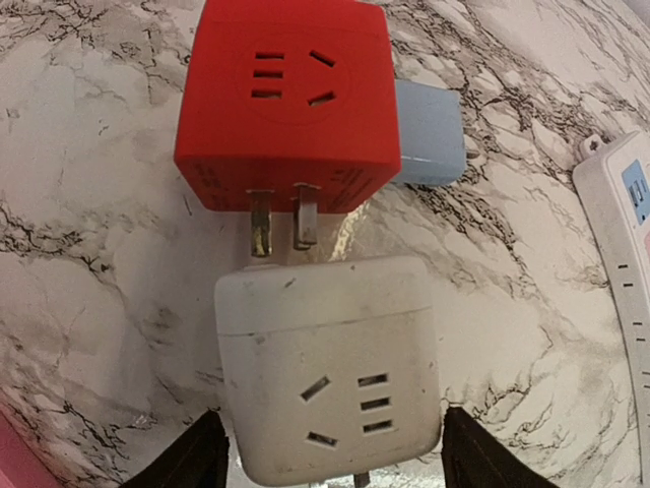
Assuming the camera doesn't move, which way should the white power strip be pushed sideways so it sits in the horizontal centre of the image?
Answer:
Left.
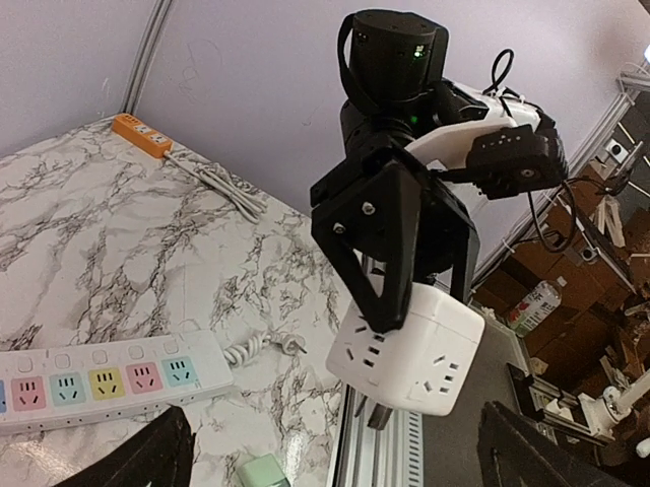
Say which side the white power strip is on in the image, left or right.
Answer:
Left.
